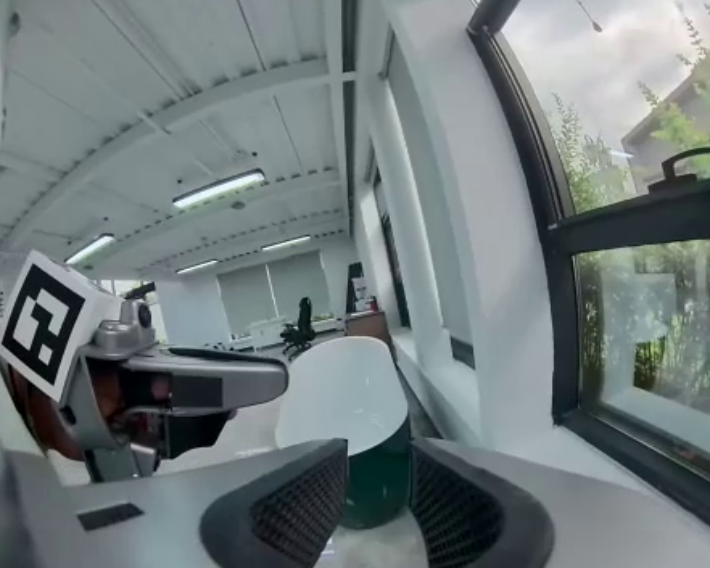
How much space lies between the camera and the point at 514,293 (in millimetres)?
602

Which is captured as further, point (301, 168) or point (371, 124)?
point (301, 168)

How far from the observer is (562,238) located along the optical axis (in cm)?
56.5

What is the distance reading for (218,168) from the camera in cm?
279.3

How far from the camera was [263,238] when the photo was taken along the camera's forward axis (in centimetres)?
492.5

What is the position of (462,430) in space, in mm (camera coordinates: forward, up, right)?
(840, -602, 443)

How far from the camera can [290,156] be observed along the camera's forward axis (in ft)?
9.804

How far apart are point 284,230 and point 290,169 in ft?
5.991

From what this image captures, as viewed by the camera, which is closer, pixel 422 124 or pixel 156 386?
pixel 156 386

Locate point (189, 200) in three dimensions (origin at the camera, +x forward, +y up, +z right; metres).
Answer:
(2.594, 1.012, -1.928)

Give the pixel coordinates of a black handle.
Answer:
(672, 171)

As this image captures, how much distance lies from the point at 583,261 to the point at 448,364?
3.538 feet

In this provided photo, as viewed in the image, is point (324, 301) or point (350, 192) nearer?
point (350, 192)

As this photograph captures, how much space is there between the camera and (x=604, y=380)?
0.528 metres

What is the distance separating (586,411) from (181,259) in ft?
21.000

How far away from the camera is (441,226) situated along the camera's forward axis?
4.015 feet

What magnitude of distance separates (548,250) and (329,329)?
486.9cm

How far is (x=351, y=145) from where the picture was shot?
2.693 m
